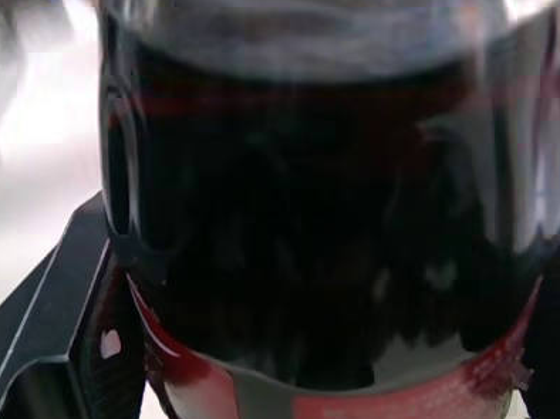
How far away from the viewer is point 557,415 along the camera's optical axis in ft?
0.227

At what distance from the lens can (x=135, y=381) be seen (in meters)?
0.070

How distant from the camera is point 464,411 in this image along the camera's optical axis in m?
0.067

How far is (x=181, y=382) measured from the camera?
0.217 ft

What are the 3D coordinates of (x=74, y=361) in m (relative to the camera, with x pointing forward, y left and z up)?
(0.057, 0.021, -0.016)

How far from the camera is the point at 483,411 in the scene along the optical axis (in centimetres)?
7.0

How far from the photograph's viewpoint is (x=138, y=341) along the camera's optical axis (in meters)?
0.069

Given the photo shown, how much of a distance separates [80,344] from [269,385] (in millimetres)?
20

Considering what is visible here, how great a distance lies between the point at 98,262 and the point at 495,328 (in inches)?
1.78

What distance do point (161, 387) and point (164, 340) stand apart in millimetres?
11

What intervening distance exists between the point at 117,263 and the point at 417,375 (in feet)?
0.116

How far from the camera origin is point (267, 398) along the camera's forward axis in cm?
6.0

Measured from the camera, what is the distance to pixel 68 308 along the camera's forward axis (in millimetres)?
60

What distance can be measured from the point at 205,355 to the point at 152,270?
0.011 m

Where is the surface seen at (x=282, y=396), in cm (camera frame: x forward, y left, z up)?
(5.9, 0.0, -1.9)

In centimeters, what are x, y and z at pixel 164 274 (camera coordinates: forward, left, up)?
(6.0, 1.2, -0.7)

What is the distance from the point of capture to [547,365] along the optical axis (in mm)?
70
